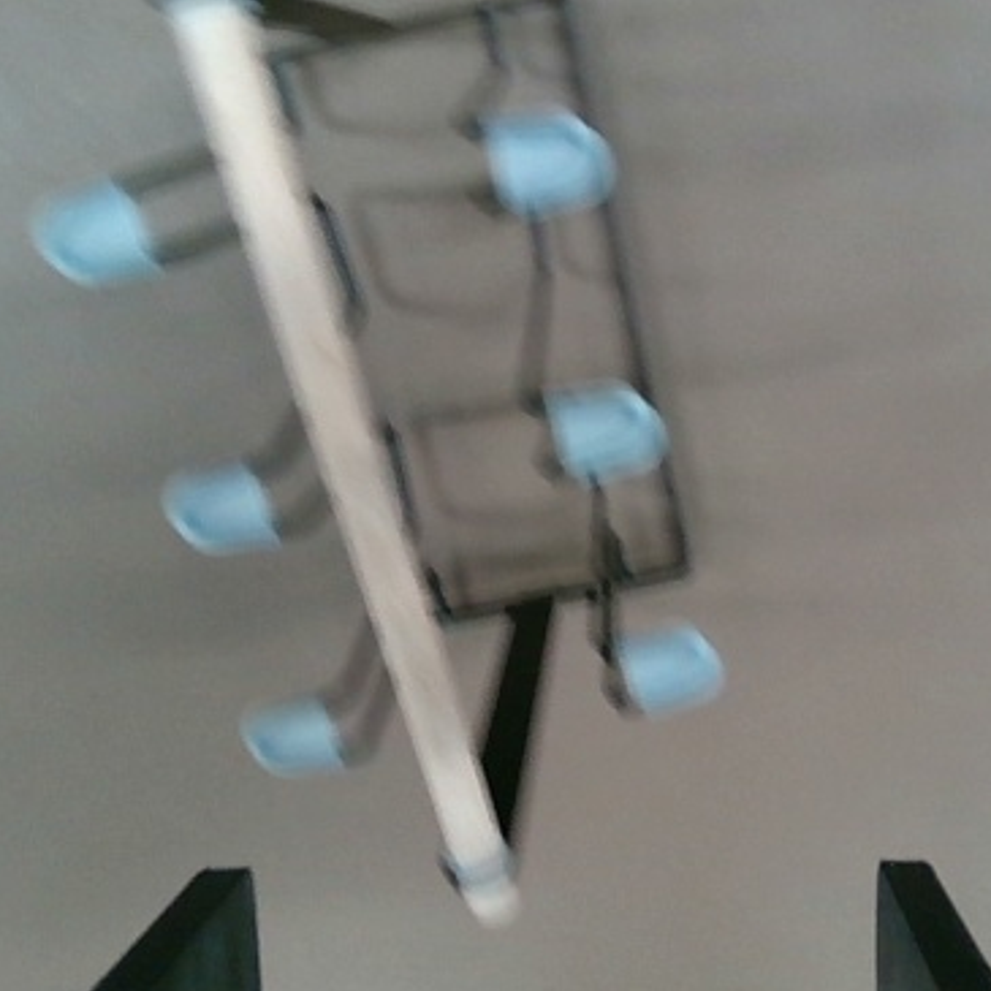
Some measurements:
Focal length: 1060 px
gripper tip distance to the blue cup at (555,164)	6.3 inches
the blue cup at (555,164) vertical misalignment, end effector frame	up: 5.1 inches
